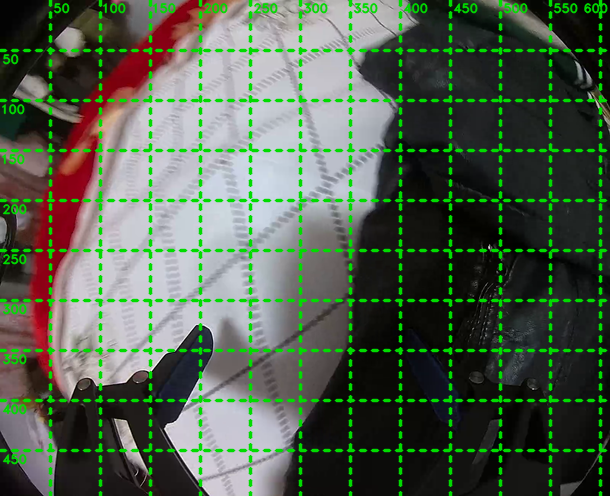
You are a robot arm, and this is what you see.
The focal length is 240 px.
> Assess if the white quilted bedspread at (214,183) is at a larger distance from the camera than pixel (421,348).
yes
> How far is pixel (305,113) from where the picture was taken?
Roughly 13.8 centimeters.
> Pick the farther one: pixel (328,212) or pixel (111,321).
Pixel (111,321) is more distant.
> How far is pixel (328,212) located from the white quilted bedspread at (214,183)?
My estimate is 8.1 centimeters.
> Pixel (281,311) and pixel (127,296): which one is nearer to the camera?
Pixel (281,311), it seems.
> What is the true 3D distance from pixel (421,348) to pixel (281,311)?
Close to 7.5 centimeters.
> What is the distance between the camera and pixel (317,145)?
Approximately 13.4 centimeters.
